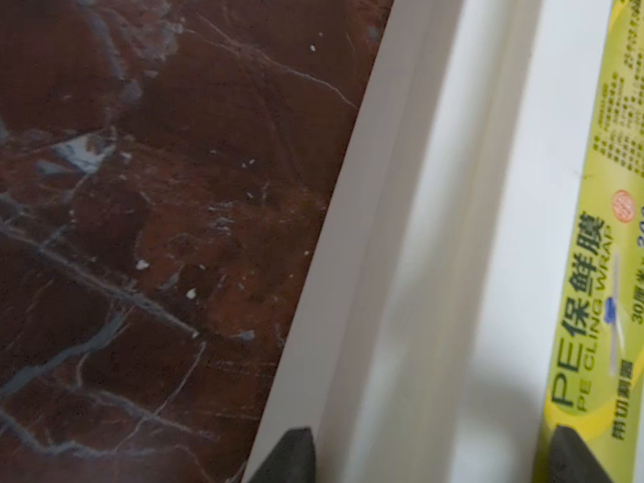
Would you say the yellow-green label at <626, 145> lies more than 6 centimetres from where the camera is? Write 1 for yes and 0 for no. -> 1
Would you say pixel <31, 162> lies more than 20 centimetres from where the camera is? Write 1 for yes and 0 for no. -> 0
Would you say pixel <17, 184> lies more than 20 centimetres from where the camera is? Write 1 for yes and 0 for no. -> 0
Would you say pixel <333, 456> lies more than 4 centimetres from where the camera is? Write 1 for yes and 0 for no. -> 1
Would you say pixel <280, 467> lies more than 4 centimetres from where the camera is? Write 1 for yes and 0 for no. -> 1
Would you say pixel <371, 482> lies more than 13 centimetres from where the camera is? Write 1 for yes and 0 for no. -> 0
